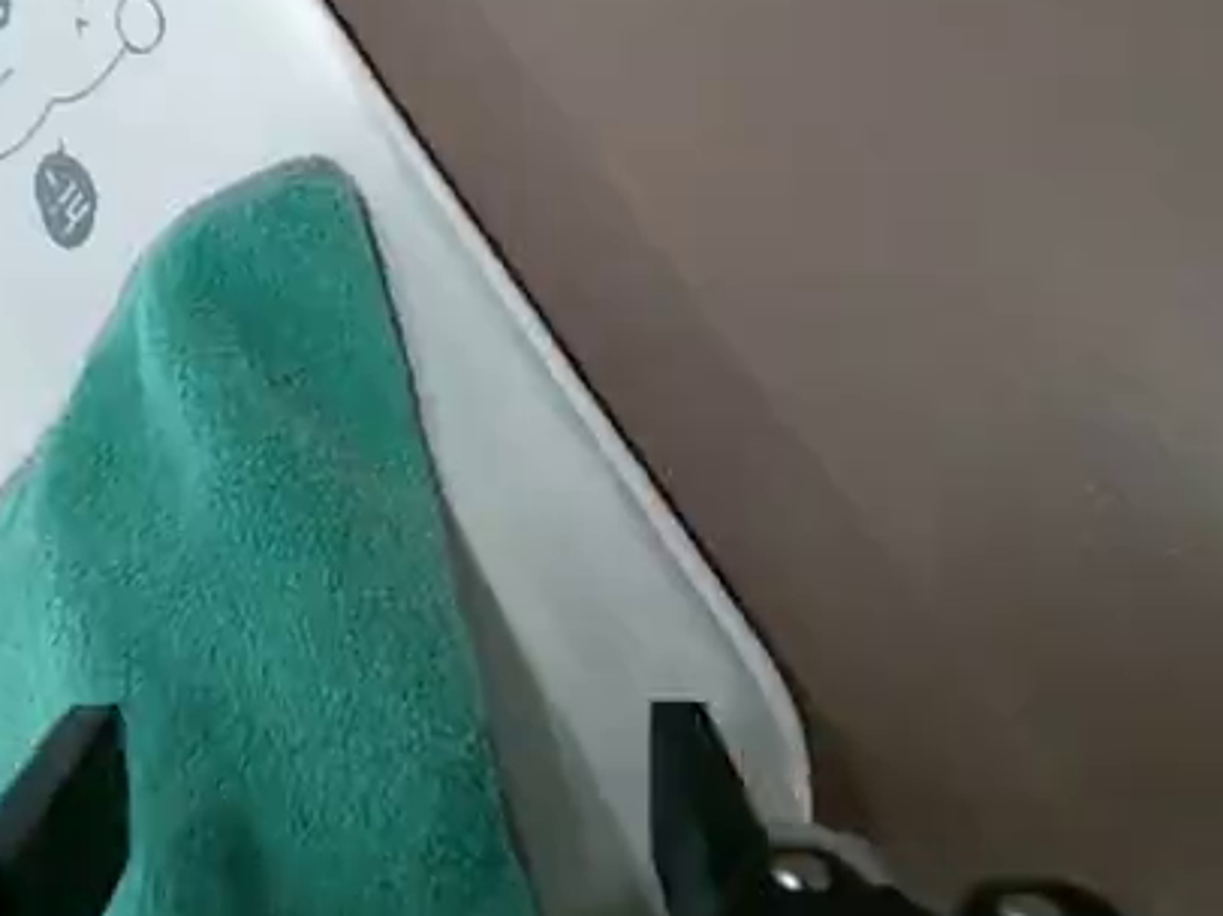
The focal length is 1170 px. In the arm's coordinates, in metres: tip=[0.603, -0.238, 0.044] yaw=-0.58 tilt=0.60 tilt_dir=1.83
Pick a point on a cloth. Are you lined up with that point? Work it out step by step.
Cloth: pixel (242, 619)
Spot straight below the gripper: (429, 725)
Offset right in the image ≈ -0.029 m
Offset up in the image ≈ 0.015 m
Image right, in the arm's axes = (cos(yaw), sin(yaw)) = (cos(-0.58), sin(-0.58)) = (0.836, -0.548)
Image up, in the arm's axes = (-sin(yaw), cos(yaw)) = (0.548, 0.836)
Move = offset right × image right + offset up × image up = -0.029 × (0.836, -0.548) + 0.015 × (0.548, 0.836) = (-0.016, 0.028) m
Target = tip + move = (0.603, -0.238) + (-0.016, 0.028) = (0.587, -0.210) m
Length of the move = √((-0.016)² + 0.028²) = 0.032 m
Lined up (within 0.02 m)? 0.032 ≥ 0.02, so no
